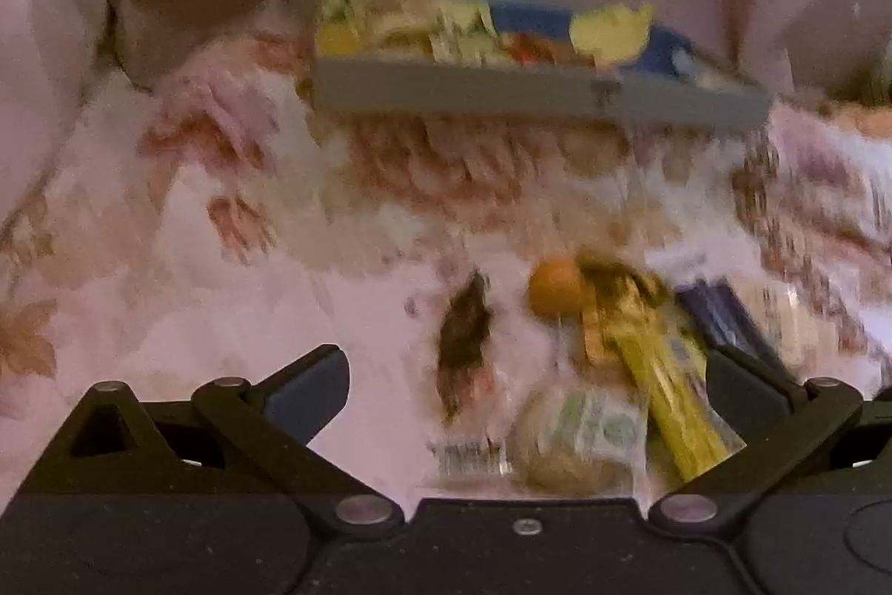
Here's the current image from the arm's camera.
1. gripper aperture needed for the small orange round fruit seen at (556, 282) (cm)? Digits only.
3.0
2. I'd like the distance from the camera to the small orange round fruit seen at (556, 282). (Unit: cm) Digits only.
30.0
